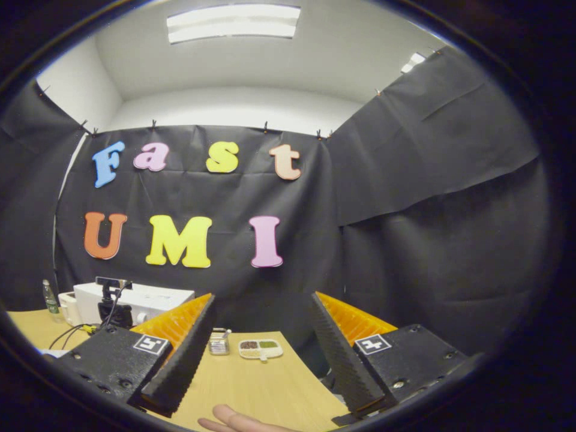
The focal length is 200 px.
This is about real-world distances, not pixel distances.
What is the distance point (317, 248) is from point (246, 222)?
0.427 m

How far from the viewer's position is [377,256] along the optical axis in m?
0.824

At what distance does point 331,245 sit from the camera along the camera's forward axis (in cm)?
106.5

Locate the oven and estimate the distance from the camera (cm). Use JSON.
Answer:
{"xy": [153, 297], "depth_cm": 48.7}

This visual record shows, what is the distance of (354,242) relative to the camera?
0.981 meters

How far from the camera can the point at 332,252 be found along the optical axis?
3.454ft

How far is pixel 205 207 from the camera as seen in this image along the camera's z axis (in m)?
0.995

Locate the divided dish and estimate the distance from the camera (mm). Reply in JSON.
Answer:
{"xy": [260, 350], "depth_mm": 557}

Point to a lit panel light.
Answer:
(234,23)

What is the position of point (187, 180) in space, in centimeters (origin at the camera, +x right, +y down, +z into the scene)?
(-58.8, -24.7, 100.5)

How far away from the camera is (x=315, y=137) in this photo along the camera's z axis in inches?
53.42

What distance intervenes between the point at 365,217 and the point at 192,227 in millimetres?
899

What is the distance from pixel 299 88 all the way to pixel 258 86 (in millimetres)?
507

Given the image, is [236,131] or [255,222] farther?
[236,131]

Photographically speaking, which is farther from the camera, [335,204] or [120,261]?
[335,204]

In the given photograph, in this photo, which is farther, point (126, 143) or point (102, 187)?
point (126, 143)

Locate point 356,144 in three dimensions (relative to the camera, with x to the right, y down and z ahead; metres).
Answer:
(0.415, -0.466, 1.005)

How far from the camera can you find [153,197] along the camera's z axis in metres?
0.907

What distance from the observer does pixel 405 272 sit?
0.651m

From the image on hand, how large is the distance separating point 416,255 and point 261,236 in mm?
758
